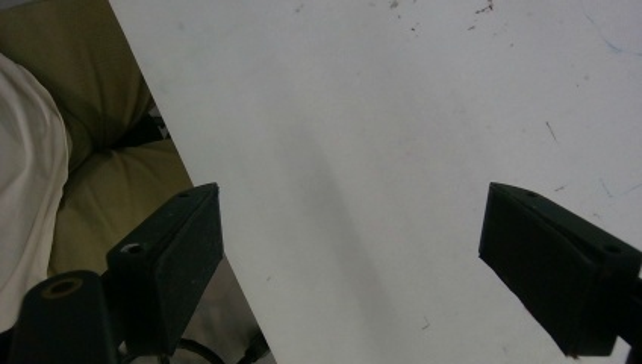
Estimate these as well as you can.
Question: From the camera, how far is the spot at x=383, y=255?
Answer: 222 millimetres

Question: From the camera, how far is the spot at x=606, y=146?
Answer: 221 millimetres

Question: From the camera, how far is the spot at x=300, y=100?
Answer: 231 millimetres

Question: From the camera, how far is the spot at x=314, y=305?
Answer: 221 millimetres

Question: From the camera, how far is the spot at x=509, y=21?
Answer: 230 millimetres

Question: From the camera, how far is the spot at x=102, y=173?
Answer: 360 millimetres

